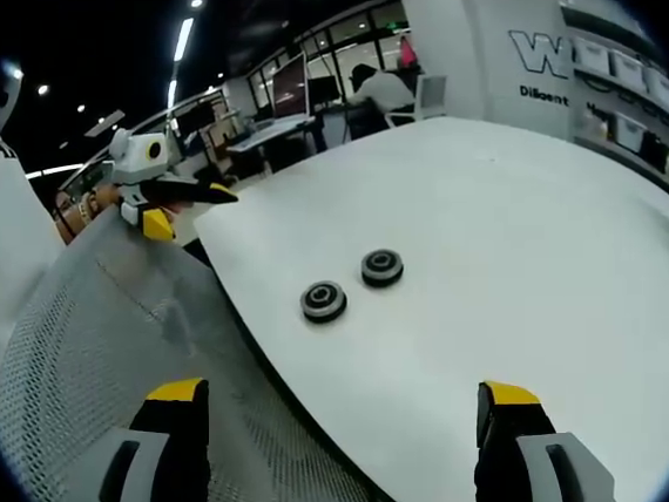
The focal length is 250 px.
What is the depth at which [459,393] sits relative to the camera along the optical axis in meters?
0.14

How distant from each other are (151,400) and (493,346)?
0.23m

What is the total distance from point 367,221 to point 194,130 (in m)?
3.50

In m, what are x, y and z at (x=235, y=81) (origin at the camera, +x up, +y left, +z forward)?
(3.444, 2.028, 3.883)

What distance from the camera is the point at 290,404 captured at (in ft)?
0.60

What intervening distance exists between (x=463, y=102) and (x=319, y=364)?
226.1 centimetres

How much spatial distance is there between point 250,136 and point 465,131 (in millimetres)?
795

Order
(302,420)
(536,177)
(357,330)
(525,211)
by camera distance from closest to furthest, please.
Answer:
(302,420), (357,330), (525,211), (536,177)

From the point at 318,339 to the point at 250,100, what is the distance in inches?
212.86

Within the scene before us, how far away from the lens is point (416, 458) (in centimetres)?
11.5

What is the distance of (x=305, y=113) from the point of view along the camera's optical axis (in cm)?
69.9

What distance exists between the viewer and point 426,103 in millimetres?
1641

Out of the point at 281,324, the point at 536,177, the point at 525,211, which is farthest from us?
the point at 536,177

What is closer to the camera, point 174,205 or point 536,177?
point 174,205

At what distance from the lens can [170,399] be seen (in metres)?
0.07

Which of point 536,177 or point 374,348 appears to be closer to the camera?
point 374,348

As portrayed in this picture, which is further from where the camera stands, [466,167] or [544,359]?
[466,167]

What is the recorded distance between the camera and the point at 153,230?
0.663 feet

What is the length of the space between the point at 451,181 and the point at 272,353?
408 millimetres

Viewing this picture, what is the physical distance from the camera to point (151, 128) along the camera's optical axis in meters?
3.49

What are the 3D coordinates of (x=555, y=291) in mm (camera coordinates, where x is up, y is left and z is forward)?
(-39, -230, 180)

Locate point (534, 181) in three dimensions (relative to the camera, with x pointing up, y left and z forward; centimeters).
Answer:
(14.7, -39.9, 36.6)

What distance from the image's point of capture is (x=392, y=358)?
0.18 metres
